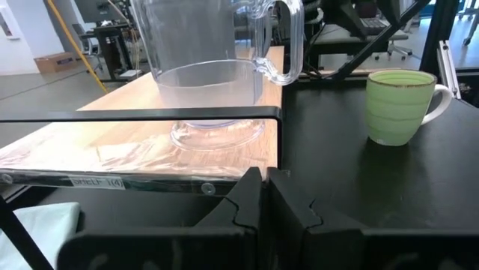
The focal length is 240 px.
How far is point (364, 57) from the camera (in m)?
0.638
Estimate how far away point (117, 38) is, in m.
3.794
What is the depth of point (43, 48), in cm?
500.8
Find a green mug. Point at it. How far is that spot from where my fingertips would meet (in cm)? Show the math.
Where the fingertips would meet: at (263, 179), depth ≈ 11.0 cm
Green mug: at (401, 90), depth ≈ 32.9 cm
Forward = object depth - fingertip depth = 32.9 - 11.0 = 21.9 cm
Right of the fingertips ≈ 20.9 cm
Down from the fingertips ≈ -8.3 cm
Distance = √(forward² + right² + down²) = √(21.9² + 20.9² + (-8.3)²) = 31.4 cm
